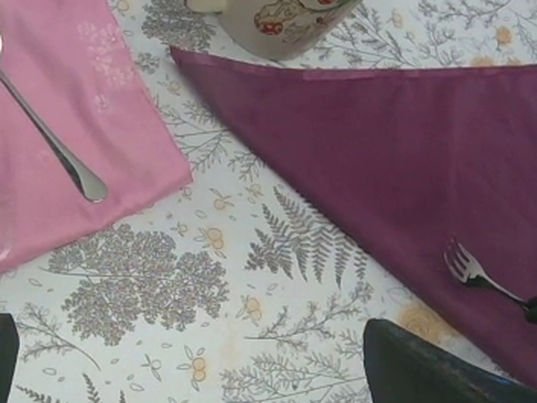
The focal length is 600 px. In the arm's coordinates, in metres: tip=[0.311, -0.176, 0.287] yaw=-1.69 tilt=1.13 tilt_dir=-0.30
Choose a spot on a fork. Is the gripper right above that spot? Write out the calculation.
Fork: pixel (464, 265)
Spot straight below the gripper: (42, 368)
Offset right in the image ≈ 0.344 m
Offset up in the image ≈ 0.095 m
Image right, in the arm's axes = (cos(yaw), sin(yaw)) = (cos(-1.69), sin(-1.69)) = (-0.119, -0.993)
Image up, in the arm's axes = (-sin(yaw), cos(yaw)) = (0.993, -0.119)
Move = offset right × image right + offset up × image up = 0.344 × (-0.119, -0.993) + 0.095 × (0.993, -0.119) = (0.053, -0.353) m
New position = tip + move = (0.311, -0.176) + (0.053, -0.353) = (0.364, -0.529) m
Length of the move = √(0.053² + (-0.353)²) = 0.357 m
Lined up (within 0.02 m)? 0.357 ≥ 0.02, so no
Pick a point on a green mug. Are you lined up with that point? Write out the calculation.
Green mug: pixel (274, 11)
Spot straight below the gripper: (42, 368)
Offset right in the image ≈ 0.136 m
Offset up in the image ≈ 0.253 m
Image right, in the arm's axes = (cos(yaw), sin(yaw)) = (cos(-1.69), sin(-1.69)) = (-0.119, -0.993)
Image up, in the arm's axes = (-sin(yaw), cos(yaw)) = (0.993, -0.119)
Move = offset right × image right + offset up × image up = 0.136 × (-0.119, -0.993) + 0.253 × (0.993, -0.119) = (0.235, -0.165) m
New position = tip + move = (0.311, -0.176) + (0.235, -0.165) = (0.546, -0.341) m
Length of the move = √(0.235² + (-0.165)²) = 0.287 m
Lined up (within 0.02 m)? 0.287 ≥ 0.02, so no
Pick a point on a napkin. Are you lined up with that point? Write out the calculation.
Napkin: pixel (416, 158)
Spot straight below the gripper: (42, 368)
Offset right in the image ≈ 0.303 m
Offset up in the image ≈ 0.186 m
Image right, in the arm's axes = (cos(yaw), sin(yaw)) = (cos(-1.69), sin(-1.69)) = (-0.119, -0.993)
Image up, in the arm's axes = (-sin(yaw), cos(yaw)) = (0.993, -0.119)
Move = offset right × image right + offset up × image up = 0.303 × (-0.119, -0.993) + 0.186 × (0.993, -0.119) = (0.149, -0.323) m
New position = tip + move = (0.311, -0.176) + (0.149, -0.323) = (0.460, -0.499) m
Length of the move = √(0.149² + (-0.323)²) = 0.356 m
Lined up (within 0.02 m)? 0.356 ≥ 0.02, so no
